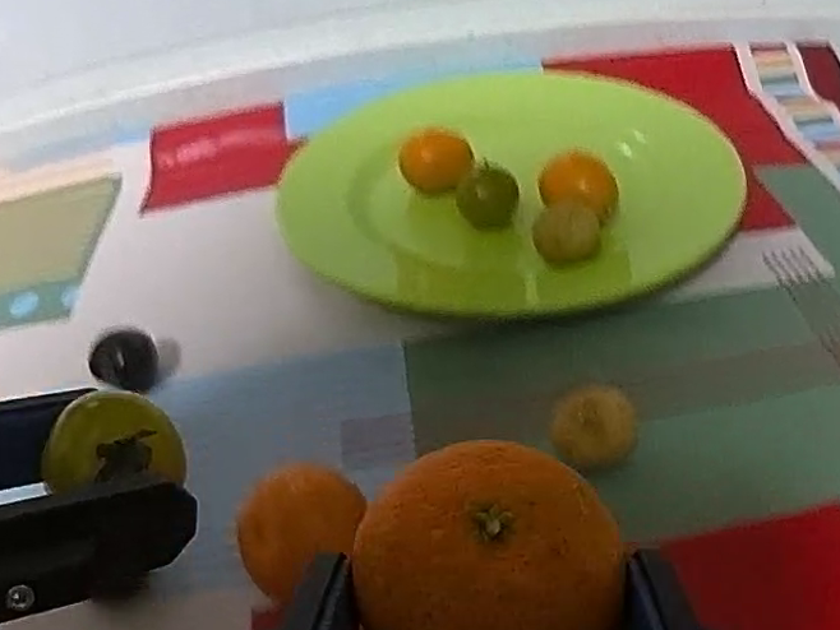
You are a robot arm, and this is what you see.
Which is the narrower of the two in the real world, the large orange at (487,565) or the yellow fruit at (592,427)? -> The yellow fruit.
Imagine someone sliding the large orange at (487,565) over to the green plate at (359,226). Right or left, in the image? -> Left.
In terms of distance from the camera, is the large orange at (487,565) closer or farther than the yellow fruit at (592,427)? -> Closer.
